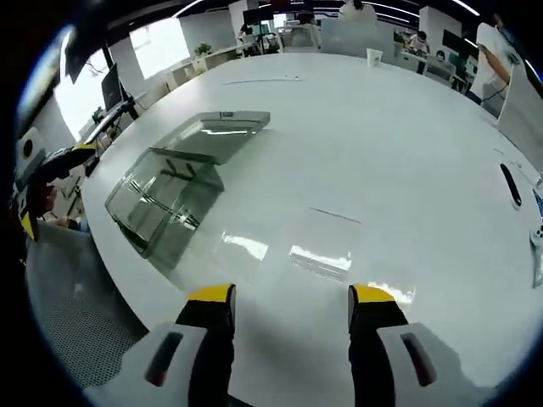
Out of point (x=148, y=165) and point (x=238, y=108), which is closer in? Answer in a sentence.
Point (x=148, y=165) is the nearer one.
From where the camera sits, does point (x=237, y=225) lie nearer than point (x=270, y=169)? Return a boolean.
True
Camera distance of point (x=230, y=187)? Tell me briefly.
Close to 7.9 in.
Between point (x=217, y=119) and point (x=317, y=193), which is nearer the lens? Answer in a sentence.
Point (x=317, y=193) is closer to the camera.
